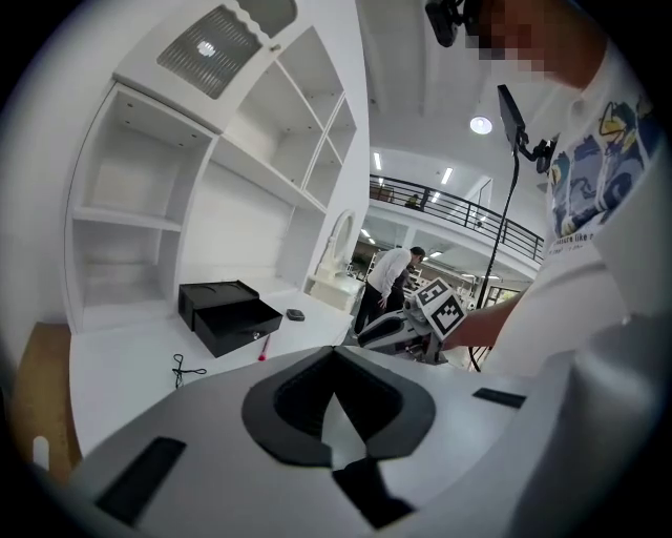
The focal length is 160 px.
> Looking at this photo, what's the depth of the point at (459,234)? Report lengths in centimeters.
~362.1 centimeters
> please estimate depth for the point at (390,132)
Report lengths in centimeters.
~346.8 centimeters
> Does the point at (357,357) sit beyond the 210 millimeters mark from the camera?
no
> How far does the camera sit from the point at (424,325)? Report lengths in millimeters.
~243 millimeters
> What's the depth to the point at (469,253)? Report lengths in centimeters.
~403.7 centimeters
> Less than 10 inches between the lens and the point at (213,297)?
no
